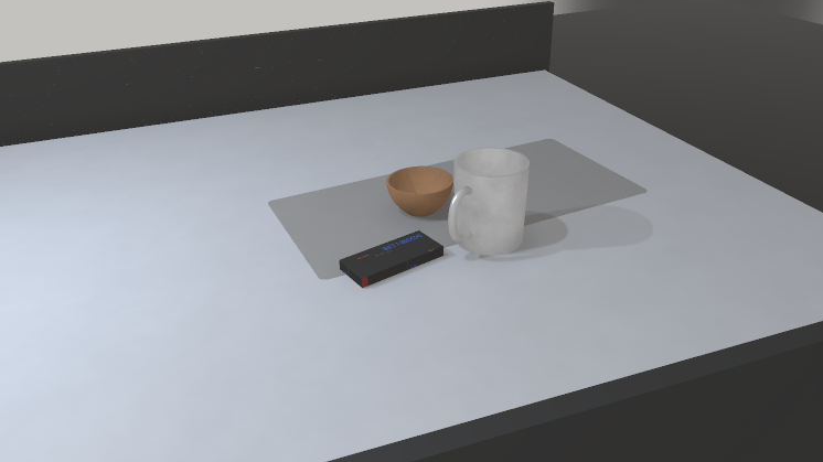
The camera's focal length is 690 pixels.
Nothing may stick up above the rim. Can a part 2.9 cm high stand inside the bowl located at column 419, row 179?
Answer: yep
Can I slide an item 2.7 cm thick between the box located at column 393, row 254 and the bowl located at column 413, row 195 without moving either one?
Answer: yep
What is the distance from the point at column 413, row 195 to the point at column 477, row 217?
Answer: around 11.5 cm
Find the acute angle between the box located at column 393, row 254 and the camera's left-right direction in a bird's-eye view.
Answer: around 36°
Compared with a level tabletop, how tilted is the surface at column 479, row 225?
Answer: around 88°
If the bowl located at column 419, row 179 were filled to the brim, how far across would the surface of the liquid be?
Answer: around 8.8 cm
